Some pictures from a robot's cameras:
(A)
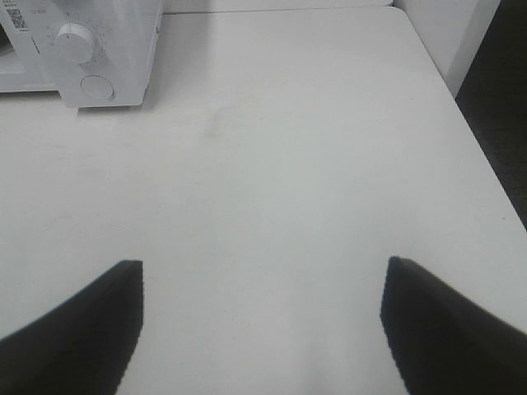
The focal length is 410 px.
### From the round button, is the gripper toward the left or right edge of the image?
Right.

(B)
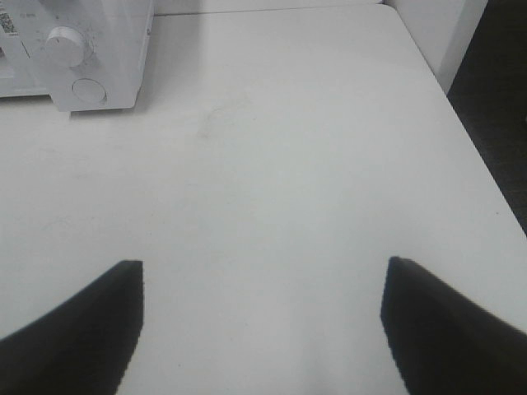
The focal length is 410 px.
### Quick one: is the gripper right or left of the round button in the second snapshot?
Right.

